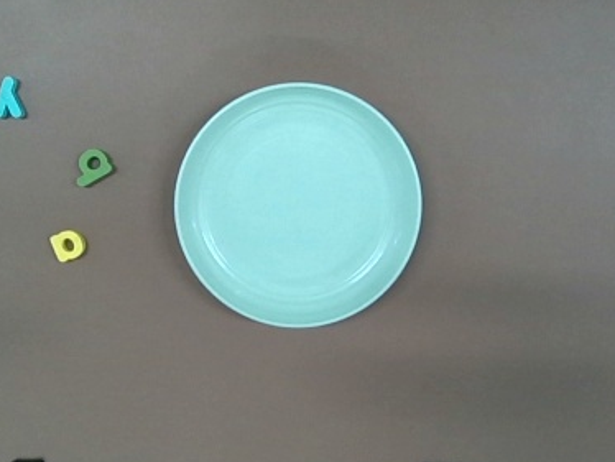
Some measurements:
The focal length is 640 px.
Input: What's the depth to the spot at pixel x=364, y=133?
Output: About 51.8 cm.
Input: How far back from the lens is the spot at pixel x=351, y=58?
Output: About 52.1 cm.
Input: Checking: how far is the spot at pixel x=199, y=324 from my camera right now?
Output: About 55.2 cm.
